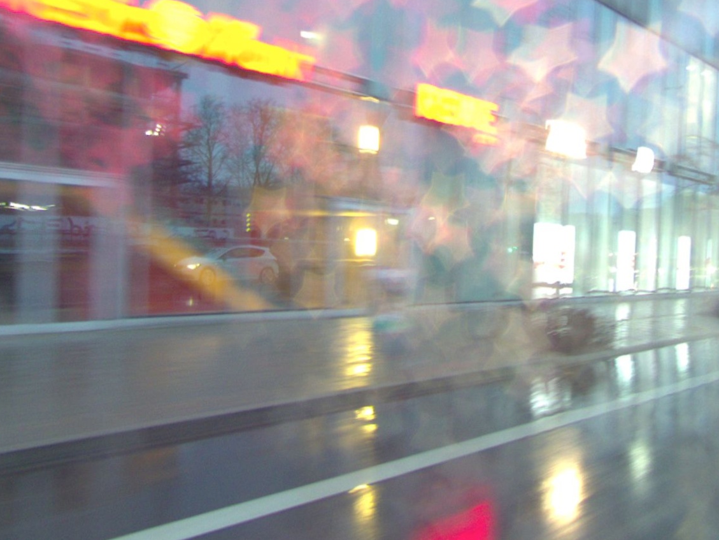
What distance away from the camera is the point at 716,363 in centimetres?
1024

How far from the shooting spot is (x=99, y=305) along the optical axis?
972 cm

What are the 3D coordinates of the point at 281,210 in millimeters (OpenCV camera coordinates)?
(-4844, -3587, 38895)

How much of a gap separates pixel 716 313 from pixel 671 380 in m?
12.0

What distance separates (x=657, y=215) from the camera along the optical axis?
942 inches

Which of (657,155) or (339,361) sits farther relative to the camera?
(657,155)

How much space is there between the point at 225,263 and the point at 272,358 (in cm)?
1559

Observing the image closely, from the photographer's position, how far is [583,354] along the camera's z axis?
10639mm

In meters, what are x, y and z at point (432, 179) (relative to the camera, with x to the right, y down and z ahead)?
(1.73, -2.08, 15.24)

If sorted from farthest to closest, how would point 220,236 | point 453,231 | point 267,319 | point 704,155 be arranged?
point 220,236, point 704,155, point 453,231, point 267,319

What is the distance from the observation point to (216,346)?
8882 millimetres

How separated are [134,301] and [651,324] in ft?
38.0

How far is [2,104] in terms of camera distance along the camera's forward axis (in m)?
8.62

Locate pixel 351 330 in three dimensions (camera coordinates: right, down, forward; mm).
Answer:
(-142, 1008, 11006)

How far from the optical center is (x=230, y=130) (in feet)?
38.3

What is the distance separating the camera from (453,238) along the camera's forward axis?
15780 millimetres

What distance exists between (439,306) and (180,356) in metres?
8.39

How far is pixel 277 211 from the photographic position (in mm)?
38834

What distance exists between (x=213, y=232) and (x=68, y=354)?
59.8 m

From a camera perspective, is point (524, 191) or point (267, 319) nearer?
point (267, 319)

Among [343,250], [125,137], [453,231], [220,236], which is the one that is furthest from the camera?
[220,236]

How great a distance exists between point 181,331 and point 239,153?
3240 millimetres
